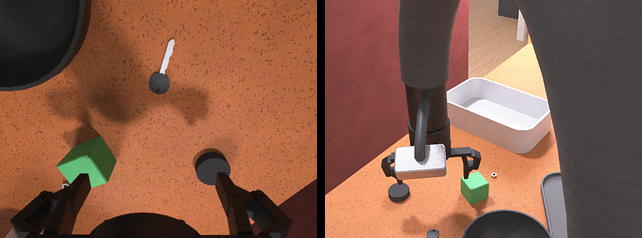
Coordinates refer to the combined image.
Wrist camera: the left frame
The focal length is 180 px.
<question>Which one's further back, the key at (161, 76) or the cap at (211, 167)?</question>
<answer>the cap</answer>
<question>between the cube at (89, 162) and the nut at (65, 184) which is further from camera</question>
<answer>the nut</answer>
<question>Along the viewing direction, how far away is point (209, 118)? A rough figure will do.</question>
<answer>19 centimeters</answer>
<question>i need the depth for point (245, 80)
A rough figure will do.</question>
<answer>17 centimeters</answer>
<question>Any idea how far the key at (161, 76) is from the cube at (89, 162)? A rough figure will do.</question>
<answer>11 centimeters</answer>
